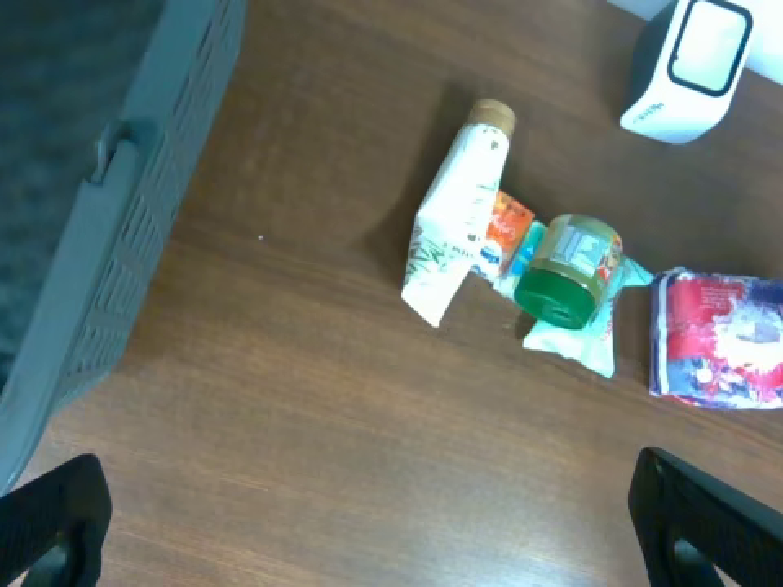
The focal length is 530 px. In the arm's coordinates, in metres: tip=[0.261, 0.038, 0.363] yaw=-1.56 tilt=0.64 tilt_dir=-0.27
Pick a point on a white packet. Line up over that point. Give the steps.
White packet: at (584, 344)
Where the gripper would land: (281, 398)
Gap right in the image ≈ 0.269 m
Gap up in the image ≈ 0.051 m
Image right, in the arm's axes = (cos(yaw), sin(yaw)) = (cos(-1.56), sin(-1.56)) = (0.011, -1.000)
Image up, in the arm's axes = (-sin(yaw), cos(yaw)) = (1.000, 0.011)
Move = gap right × image right + gap up × image up = 0.269 × (0.011, -1.000) + 0.051 × (1.000, 0.011) = (0.054, -0.268) m
Goal = tip + move = (0.261, 0.038) + (0.054, -0.268) = (0.315, -0.230) m
Length of the move = √(0.054² + (-0.268)²) = 0.273 m
Lined up before moving (within 0.02 m)? 0.273 ≥ 0.02, so no
